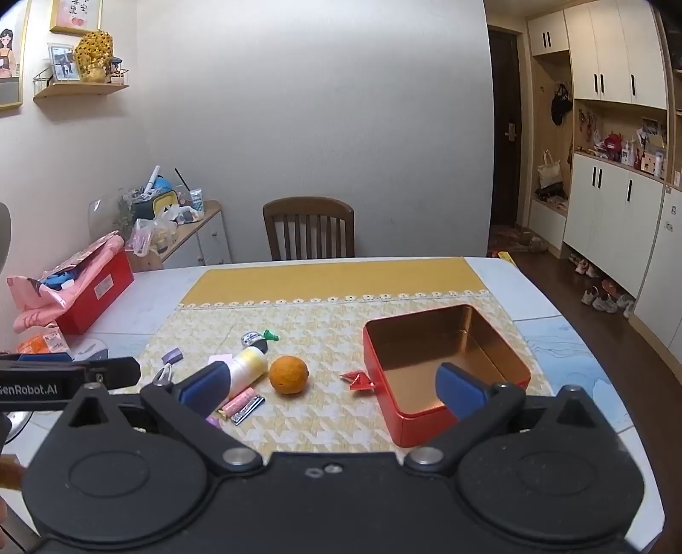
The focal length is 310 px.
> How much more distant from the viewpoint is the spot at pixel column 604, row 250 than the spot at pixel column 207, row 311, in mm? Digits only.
1051
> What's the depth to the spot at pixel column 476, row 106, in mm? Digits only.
1131
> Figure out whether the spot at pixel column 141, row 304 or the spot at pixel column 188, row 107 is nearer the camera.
spot at pixel column 141, row 304
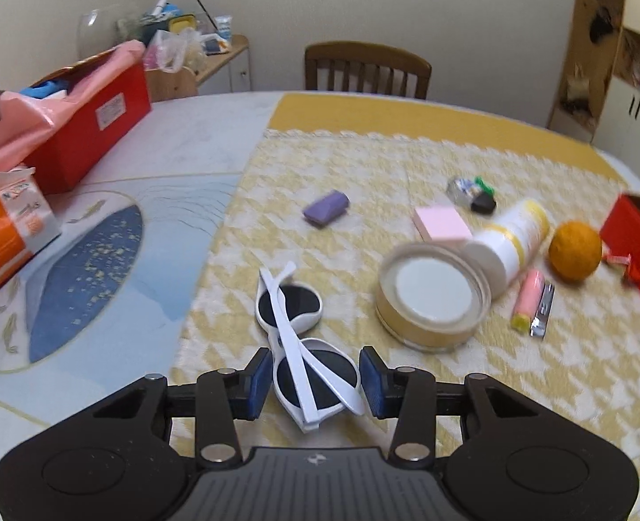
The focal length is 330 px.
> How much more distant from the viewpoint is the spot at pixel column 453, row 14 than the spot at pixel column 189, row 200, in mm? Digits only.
573
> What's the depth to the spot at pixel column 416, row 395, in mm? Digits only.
85
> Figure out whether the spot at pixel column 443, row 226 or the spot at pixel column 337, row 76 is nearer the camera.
spot at pixel column 443, row 226
